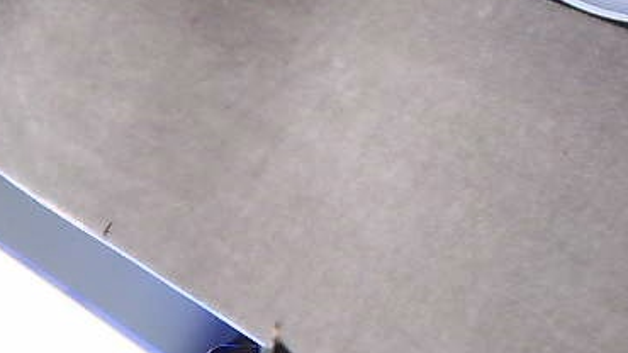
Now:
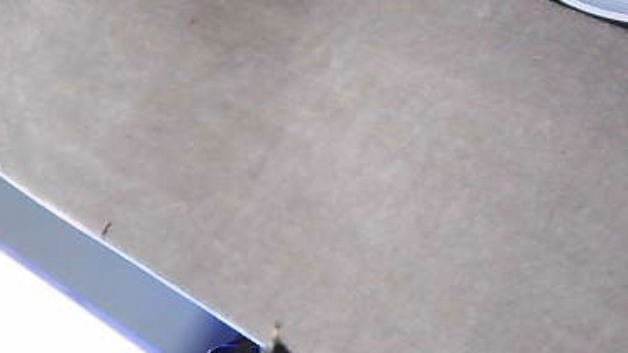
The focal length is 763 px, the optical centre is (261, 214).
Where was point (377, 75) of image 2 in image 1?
[379, 75]
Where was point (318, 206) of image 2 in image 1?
[319, 206]
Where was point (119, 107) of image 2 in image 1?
[120, 107]
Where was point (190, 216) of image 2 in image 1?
[191, 216]
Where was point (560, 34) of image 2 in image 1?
[562, 35]
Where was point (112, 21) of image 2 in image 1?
[114, 20]
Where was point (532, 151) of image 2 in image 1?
[533, 152]
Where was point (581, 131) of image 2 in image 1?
[582, 131]
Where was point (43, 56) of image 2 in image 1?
[44, 56]
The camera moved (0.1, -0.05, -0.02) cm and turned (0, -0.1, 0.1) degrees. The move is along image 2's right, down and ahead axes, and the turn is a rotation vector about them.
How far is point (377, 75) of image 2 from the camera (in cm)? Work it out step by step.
Match in image 1: (379, 75)
Lens distortion: small
With the camera's turn undone = (379, 75) rotated by (0, 0.1, -0.1) degrees = (380, 75)
Disparity in x = 380 - 377 = 3 px, too small to triangulate
Depth by eye ≈ 42.2 cm
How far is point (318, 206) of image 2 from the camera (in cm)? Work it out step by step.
Match in image 1: (319, 206)
Lens distortion: small
With the camera's turn undone = (319, 206) rotated by (0, 0.1, -0.1) degrees = (320, 206)
Disparity in x = 320 - 318 = 2 px, too small to triangulate
Depth by eye ≈ 41.8 cm
